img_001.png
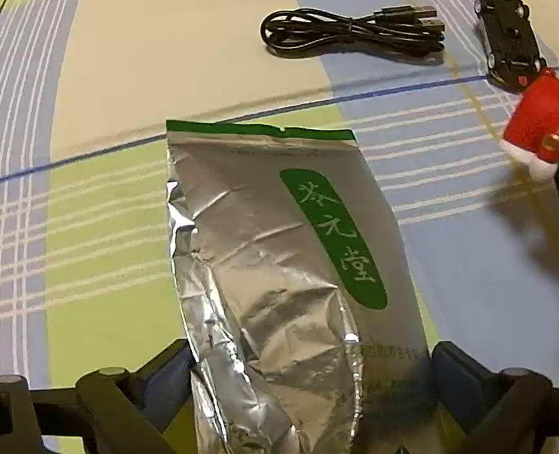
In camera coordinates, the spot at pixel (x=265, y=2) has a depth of 266 mm.
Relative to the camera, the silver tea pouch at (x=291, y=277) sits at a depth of 133 mm.
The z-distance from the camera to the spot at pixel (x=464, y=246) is 180 mm.
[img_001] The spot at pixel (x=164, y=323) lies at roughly 171 mm from the camera.
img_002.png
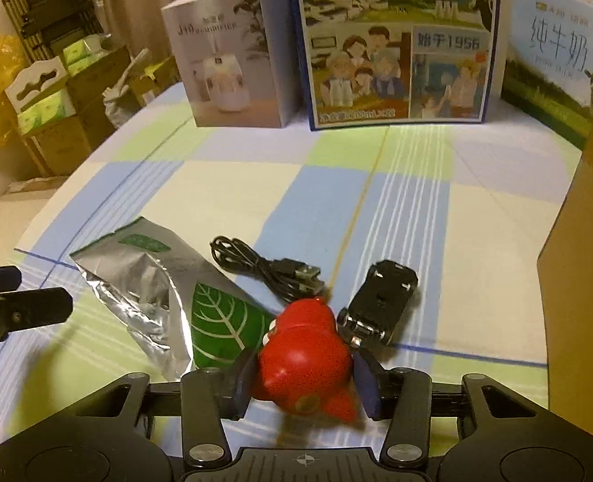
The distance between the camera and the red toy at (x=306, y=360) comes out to 117 mm.
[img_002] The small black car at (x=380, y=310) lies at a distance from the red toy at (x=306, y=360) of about 85 mm.
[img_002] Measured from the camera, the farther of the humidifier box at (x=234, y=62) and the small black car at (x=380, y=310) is the humidifier box.
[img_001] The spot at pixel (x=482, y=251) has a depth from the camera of 179 mm.
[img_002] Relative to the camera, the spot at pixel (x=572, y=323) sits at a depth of 141 mm.
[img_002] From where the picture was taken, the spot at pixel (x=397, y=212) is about 271 mm away.
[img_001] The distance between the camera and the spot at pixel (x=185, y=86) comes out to 232 mm.
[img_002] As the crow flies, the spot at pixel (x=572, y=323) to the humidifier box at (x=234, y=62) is 394 mm.
